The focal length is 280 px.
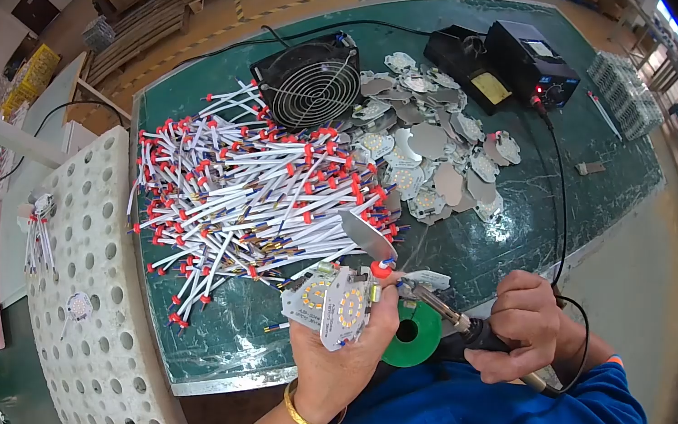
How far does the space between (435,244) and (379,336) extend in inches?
7.42

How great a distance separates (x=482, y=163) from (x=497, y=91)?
0.140 meters

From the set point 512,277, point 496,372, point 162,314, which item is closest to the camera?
point 496,372

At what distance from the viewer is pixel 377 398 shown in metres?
0.315

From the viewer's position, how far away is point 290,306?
0.162m

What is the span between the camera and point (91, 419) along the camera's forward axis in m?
0.230

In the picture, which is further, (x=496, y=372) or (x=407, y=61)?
(x=407, y=61)

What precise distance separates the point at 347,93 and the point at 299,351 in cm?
30.0

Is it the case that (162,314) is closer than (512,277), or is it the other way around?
(512,277)

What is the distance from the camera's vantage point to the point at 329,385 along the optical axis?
16.2 centimetres

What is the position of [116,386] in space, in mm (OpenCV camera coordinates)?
(-329, 260, 257)

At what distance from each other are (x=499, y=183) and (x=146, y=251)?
527 mm

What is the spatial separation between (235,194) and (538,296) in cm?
32.0

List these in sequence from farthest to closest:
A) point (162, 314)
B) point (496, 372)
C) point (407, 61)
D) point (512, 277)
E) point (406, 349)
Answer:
point (407, 61), point (162, 314), point (406, 349), point (512, 277), point (496, 372)

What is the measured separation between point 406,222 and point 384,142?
0.102m

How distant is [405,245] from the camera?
32.9cm

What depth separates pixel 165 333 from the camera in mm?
310

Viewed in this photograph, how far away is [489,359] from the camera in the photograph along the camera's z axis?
161 millimetres

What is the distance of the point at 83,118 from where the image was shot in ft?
4.828

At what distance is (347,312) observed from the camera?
14.9 cm

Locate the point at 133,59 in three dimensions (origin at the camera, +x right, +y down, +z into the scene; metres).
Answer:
(-1.547, -1.270, 1.515)

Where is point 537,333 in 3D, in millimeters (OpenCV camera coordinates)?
(153, 84, 155)
